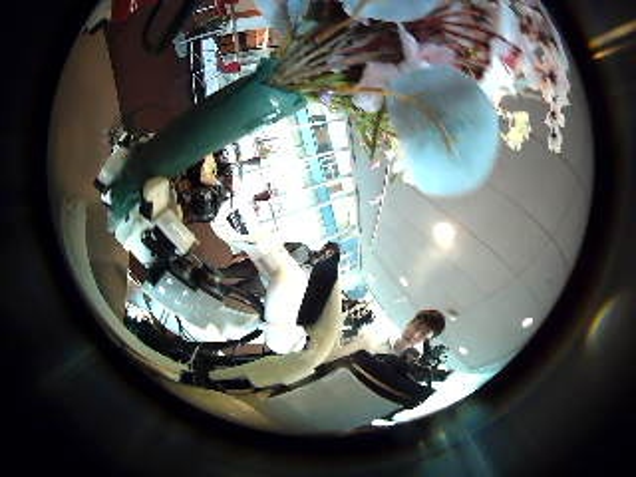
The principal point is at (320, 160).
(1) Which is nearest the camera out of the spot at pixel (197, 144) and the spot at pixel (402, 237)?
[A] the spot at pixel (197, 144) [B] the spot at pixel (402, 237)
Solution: [A] the spot at pixel (197, 144)
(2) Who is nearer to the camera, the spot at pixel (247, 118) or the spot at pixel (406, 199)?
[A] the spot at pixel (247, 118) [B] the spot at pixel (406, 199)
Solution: [A] the spot at pixel (247, 118)
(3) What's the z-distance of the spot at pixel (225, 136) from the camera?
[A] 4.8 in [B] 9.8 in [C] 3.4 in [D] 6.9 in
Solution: [C] 3.4 in
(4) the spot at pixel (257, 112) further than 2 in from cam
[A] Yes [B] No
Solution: [A] Yes
